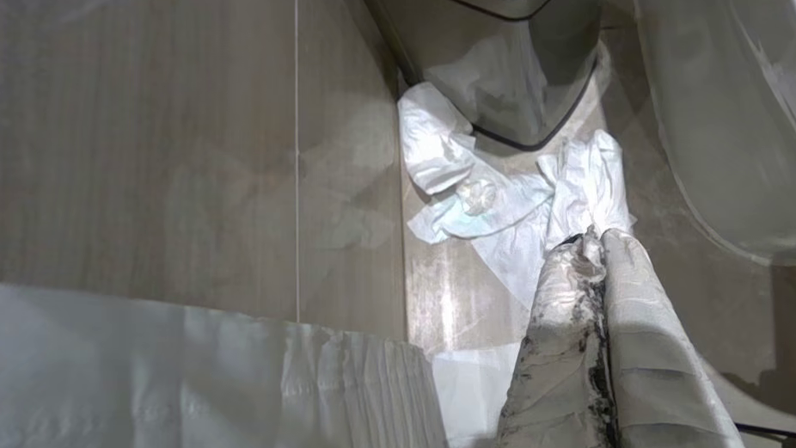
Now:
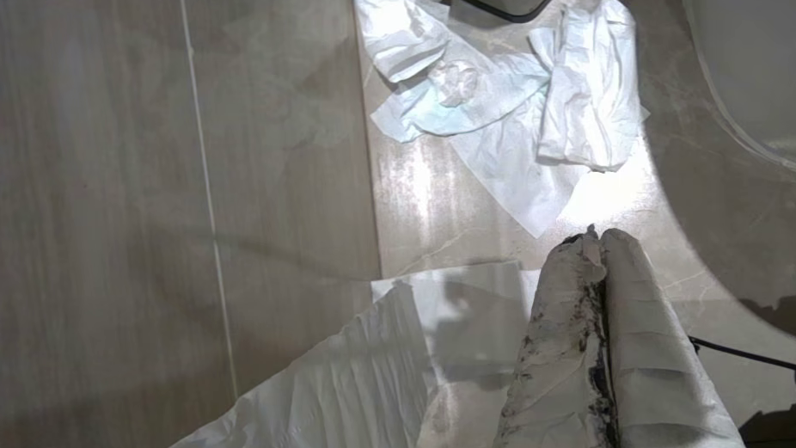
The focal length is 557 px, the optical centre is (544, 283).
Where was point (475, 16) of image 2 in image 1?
[495, 147]
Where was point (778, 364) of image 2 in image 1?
[765, 434]
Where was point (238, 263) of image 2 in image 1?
[310, 306]
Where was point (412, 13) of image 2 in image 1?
[445, 144]
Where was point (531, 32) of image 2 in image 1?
[539, 158]
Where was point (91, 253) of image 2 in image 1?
[231, 267]
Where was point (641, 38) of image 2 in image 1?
[627, 161]
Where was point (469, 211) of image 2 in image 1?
[486, 300]
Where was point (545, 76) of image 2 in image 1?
[550, 190]
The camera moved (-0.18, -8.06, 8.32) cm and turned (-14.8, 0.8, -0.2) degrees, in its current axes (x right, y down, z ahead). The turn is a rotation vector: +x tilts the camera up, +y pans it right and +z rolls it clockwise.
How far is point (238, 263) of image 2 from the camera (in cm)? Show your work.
Match in image 1: (310, 306)
Lens distortion: small
Corrected for the turn = (310, 306) rotated by (14.8, -0.8, 0.2) degrees = (295, 159)
Shift in y = 159 − 263 = -104 px
Pixels from centre = 159 − 283 = -124 px
Depth = (focal length × move down − pixels from centre × move ahead) / shift = (557 × (-8.06) − (-124) × 8.32) / (-104) = (-4489.42 − (-1031.68)) / (-104) = -3457.74 / (-104) = 33.2 cm
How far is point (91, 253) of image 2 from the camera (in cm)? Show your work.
Match in image 1: (231, 267)
Lens distortion: too large to triangulate
Depth by eye ≈ 22.7 cm
